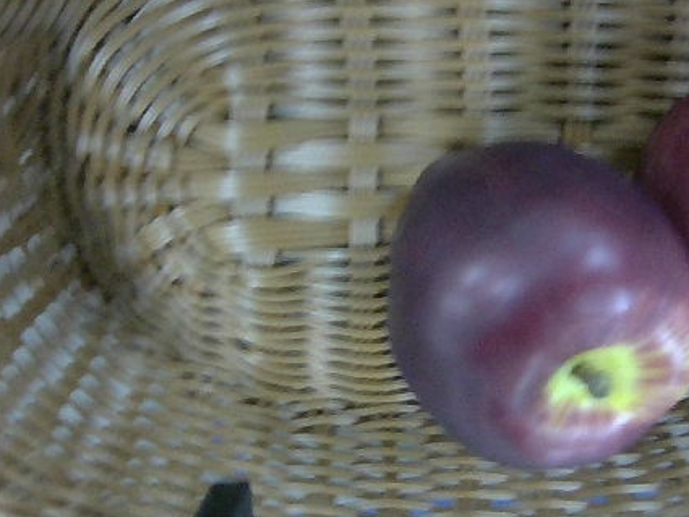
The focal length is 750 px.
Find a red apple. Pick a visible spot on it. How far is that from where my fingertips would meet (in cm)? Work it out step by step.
Where the fingertips would meet: pixel (477, 496), depth ≈ 16.0 cm
Red apple: pixel (550, 313), depth ≈ 16.0 cm
Ahead = object depth - fingertip depth = 16.0 - 16.0 = 0.0 cm
Right of the fingertips ≈ 1.6 cm
Down from the fingertips ≈ -3.9 cm
Straight-line distance = √(ahead² + right² + down²) = √(0.0² + 1.6² + (-3.9)²) = 4.2 cm
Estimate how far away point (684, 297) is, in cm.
16.5
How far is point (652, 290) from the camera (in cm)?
16.1
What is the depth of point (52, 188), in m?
0.22
